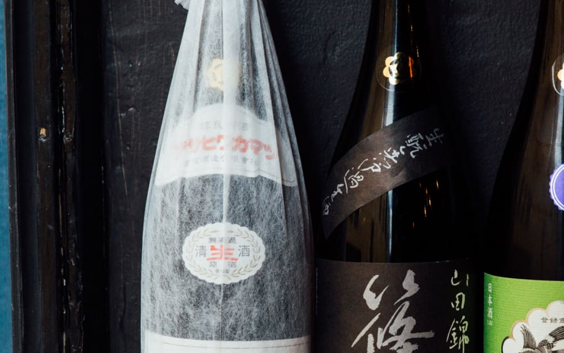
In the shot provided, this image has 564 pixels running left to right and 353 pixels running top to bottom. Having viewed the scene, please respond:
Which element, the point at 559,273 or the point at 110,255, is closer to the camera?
the point at 559,273

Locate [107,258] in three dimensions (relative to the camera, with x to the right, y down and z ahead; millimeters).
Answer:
(-149, 71, 886)

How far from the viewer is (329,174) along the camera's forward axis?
80cm

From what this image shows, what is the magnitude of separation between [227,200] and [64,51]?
0.21 meters

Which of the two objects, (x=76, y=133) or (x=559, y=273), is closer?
(x=559, y=273)

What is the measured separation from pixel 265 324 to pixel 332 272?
0.21 ft

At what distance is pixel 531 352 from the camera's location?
27.6 inches

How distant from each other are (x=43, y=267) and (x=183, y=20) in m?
0.24

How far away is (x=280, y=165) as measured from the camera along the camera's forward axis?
768 millimetres

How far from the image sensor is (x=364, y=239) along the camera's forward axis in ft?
2.52

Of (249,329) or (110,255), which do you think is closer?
(249,329)

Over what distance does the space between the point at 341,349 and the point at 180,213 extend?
0.52 feet

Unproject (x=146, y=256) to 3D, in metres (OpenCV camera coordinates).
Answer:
(-0.10, 0.06, 0.79)

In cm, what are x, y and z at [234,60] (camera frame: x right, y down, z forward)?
(-4, -9, 78)

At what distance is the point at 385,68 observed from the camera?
0.79 metres

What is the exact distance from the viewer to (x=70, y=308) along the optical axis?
0.84 m

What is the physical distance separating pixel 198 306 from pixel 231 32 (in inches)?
8.3

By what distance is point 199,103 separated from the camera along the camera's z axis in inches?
30.6

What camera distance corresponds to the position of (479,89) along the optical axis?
0.84 metres

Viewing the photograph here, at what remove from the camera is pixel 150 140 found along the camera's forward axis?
2.89ft
